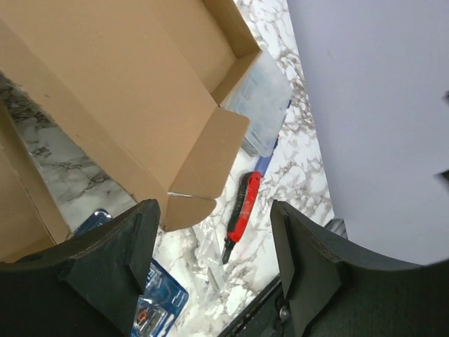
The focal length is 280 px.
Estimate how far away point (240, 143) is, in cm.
36.7
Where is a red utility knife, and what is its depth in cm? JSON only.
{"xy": [250, 182], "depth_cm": 52.5}
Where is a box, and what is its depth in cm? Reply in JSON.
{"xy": [102, 67], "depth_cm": 27.2}
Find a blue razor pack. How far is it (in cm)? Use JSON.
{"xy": [164, 298], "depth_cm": 39.1}
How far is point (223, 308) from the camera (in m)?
0.474
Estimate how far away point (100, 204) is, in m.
0.344
